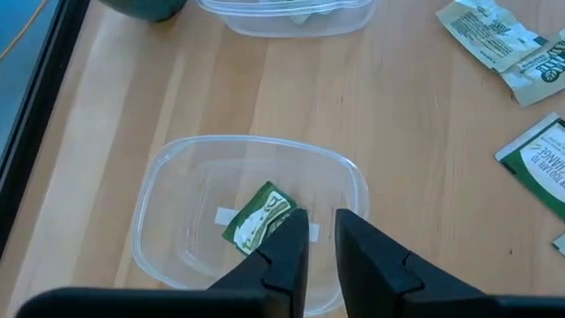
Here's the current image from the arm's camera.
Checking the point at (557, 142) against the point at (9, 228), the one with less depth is the point at (557, 142).
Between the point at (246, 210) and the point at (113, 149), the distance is 6.1 in.
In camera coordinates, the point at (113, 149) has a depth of 11.9 in.
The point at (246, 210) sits 9.1 in from the camera.
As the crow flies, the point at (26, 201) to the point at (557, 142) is 17.2 in.
